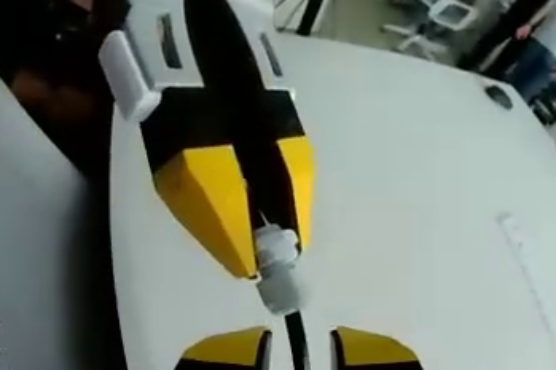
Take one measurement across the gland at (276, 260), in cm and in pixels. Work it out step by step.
True size ≈ 3.3 cm
Edge pixels: (274, 224), (281, 315)
Size in the image = sqrt((281 - 274)^2 + (315 - 224)^2) = 91 px
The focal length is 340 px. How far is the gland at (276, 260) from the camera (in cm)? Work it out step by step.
Depth = focal length * true size / size in the image = 340 * 3.3 / 91 = 12.3 cm
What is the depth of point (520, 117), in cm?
84.2
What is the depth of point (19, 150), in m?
0.245
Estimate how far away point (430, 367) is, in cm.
30.1
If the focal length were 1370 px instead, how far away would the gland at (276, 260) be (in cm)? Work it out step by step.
Depth = focal length * true size / size in the image = 1370 * 3.3 / 91 = 49.7 cm
